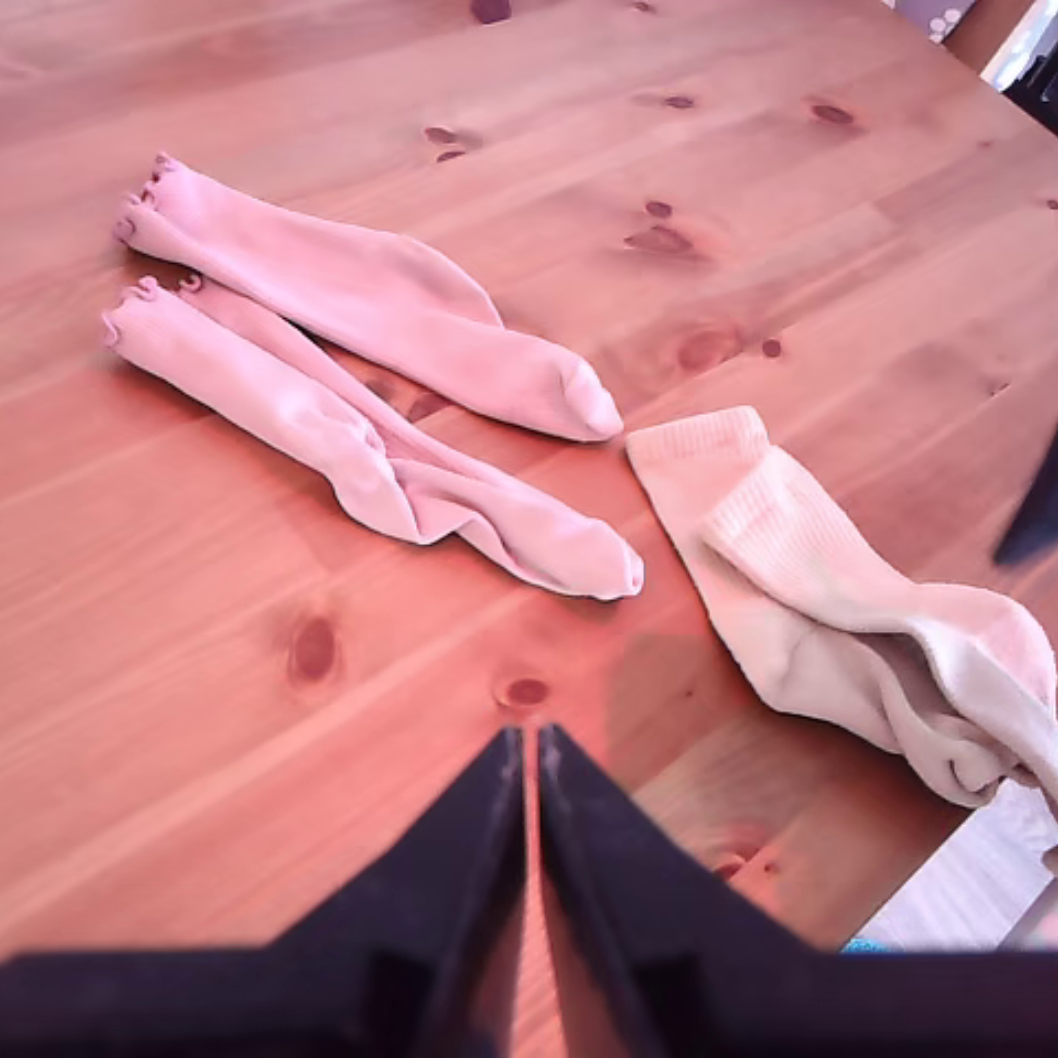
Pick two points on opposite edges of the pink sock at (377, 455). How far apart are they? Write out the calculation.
Real size ≈ 23.5 cm
Opposite edges: (125, 296), (602, 598)
Size in pixels = √((602 − 125)² + (598 − 296)²) = 565 px
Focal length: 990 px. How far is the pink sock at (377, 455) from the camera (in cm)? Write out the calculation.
Distance from the camera = focal length × real size / size in pixels = 990 × 23.5 / 565 = 41.2 cm
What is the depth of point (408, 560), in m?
0.411
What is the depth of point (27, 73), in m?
0.517
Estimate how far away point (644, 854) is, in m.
0.095
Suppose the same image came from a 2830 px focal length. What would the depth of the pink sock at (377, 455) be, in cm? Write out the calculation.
Distance from the camera = focal length × real size / size in pixels = 2830 × 23.5 / 565 = 117.7 cm
